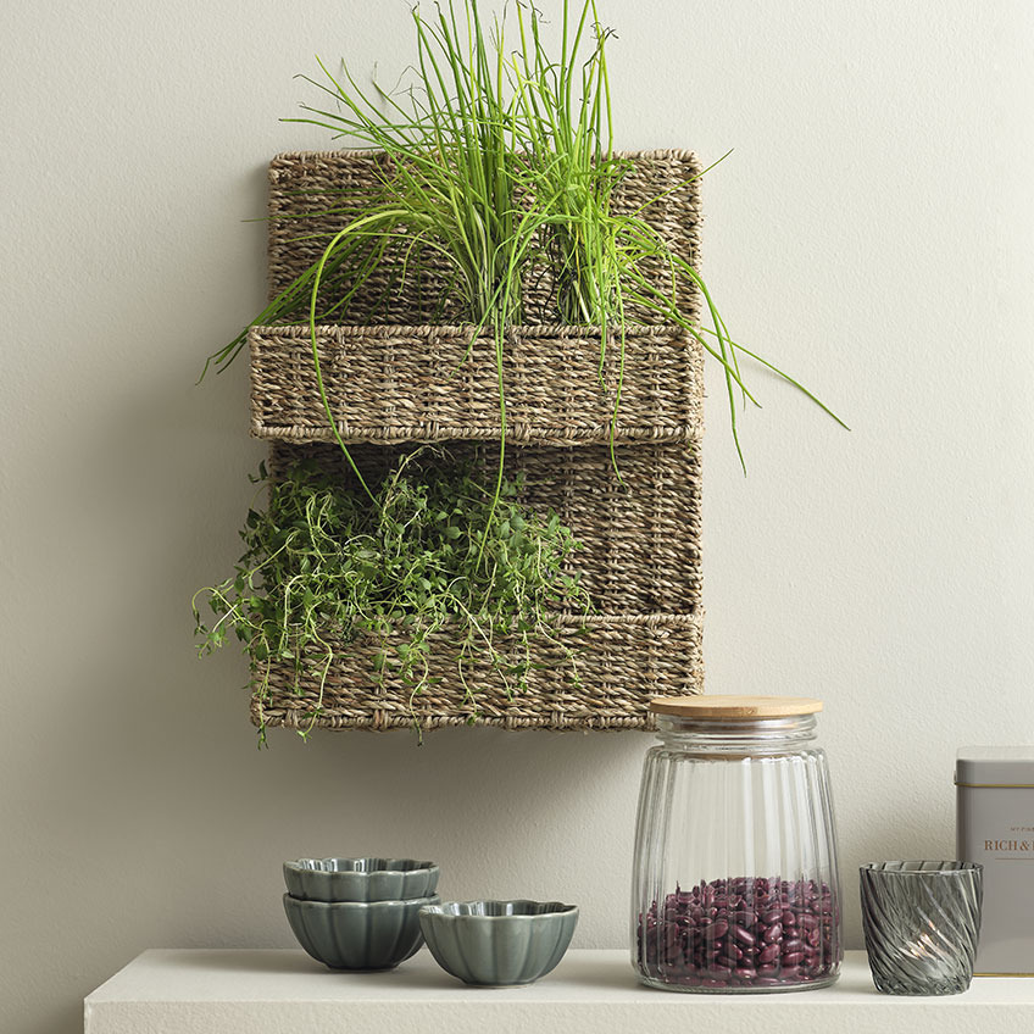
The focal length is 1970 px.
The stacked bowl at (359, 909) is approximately 0.1 metres in width.
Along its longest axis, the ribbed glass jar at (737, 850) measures 0.2 metres.
